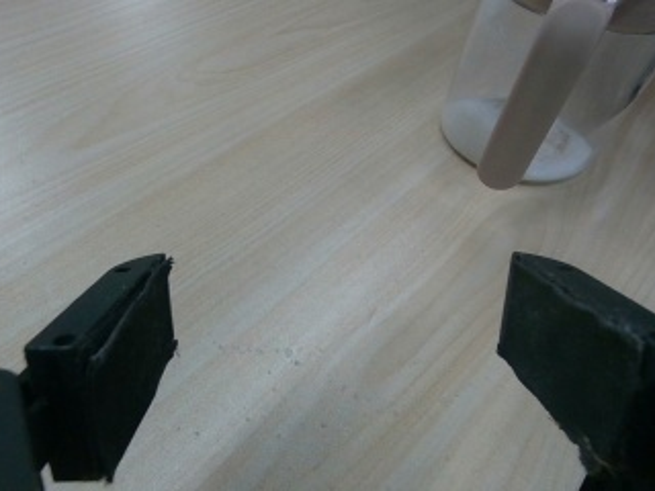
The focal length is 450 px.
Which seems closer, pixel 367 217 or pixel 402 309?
pixel 402 309

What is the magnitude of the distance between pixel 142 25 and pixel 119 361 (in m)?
0.29

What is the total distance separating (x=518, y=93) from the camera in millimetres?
160

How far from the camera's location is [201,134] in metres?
0.23

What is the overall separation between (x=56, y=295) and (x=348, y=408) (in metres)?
0.11

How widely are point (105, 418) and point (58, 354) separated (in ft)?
0.04

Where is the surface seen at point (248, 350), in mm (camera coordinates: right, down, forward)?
(-28, 37, 154)

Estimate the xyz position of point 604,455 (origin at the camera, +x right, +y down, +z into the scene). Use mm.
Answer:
(43, 33, 71)

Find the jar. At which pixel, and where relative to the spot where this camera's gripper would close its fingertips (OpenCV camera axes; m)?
(535, 111), offset (0.070, -0.055, 0.047)

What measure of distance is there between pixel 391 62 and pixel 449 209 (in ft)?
0.43

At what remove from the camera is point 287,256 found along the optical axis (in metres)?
0.18

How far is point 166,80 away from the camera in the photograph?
0.25m

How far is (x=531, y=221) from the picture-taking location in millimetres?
207

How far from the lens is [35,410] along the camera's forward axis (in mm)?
59

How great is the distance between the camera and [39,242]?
173 millimetres

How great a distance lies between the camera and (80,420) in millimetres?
62

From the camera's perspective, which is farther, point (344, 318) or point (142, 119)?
point (142, 119)

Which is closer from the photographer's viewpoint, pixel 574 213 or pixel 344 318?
pixel 344 318
